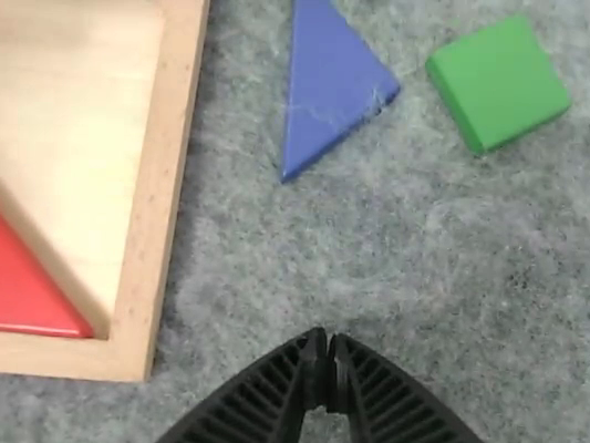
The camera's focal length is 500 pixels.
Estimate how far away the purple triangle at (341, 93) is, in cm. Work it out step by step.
Physical size ≈ 3.4 cm
Edge pixels: (287, 89), (393, 97)
Apparent size = √((393 − 287)² + (97 − 89)²) = 106 px
Depth = focal length × physical size / apparent size = 500 × 3.4 / 106 = 16.0 cm
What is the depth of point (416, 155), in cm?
16.4
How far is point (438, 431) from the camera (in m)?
0.093
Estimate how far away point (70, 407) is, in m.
0.135
